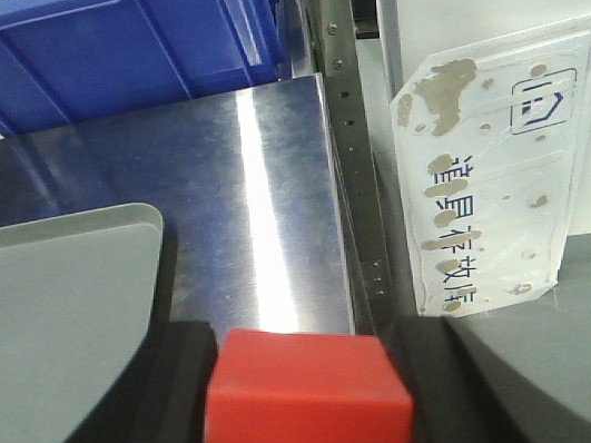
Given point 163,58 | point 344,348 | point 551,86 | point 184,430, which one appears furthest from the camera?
point 551,86

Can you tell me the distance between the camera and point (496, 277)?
113.6 centimetres

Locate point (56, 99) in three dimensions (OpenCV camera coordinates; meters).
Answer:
(-0.244, -0.125, 0.567)

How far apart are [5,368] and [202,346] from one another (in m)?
0.356

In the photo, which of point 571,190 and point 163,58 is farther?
point 571,190

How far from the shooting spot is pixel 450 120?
84.0 cm

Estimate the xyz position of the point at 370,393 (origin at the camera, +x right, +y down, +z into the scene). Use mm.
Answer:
(12, 28, 90)

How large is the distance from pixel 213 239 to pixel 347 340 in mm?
329

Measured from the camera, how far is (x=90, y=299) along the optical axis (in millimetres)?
415

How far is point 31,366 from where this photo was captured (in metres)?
0.390

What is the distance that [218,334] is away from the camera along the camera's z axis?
1.239 ft

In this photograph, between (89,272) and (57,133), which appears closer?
(89,272)

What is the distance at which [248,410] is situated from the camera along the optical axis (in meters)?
0.088

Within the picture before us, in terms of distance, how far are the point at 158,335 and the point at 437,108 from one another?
78.0cm

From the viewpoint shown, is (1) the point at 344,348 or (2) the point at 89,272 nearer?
(1) the point at 344,348

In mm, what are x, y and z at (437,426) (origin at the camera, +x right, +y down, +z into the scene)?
(21, 31, 84)

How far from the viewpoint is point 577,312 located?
1.165 m

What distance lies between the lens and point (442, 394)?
92mm

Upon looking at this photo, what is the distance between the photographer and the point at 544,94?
827mm

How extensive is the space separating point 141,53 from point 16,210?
189mm

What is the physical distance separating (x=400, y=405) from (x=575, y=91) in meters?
0.877

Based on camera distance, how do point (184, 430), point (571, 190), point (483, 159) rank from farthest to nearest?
1. point (571, 190)
2. point (483, 159)
3. point (184, 430)
